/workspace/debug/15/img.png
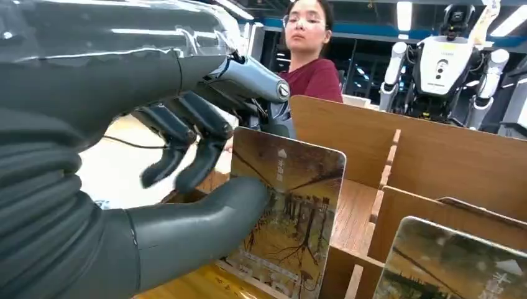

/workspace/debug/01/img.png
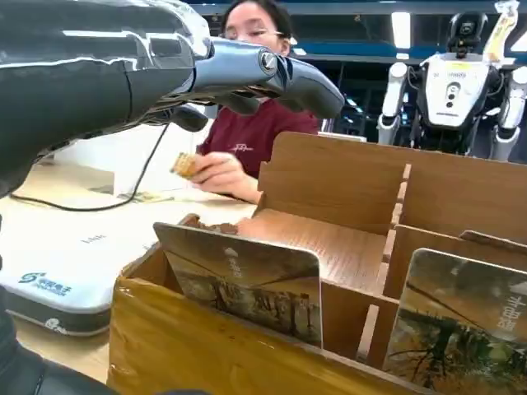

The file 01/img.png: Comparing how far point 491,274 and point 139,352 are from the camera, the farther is point 139,352.
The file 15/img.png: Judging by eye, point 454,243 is 6.5cm from the camera.
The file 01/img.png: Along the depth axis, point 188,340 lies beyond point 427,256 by 2.5cm.
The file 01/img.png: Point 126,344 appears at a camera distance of 12.5cm.
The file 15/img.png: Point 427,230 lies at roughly 6.7cm from the camera.
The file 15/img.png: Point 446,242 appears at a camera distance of 6.6cm.
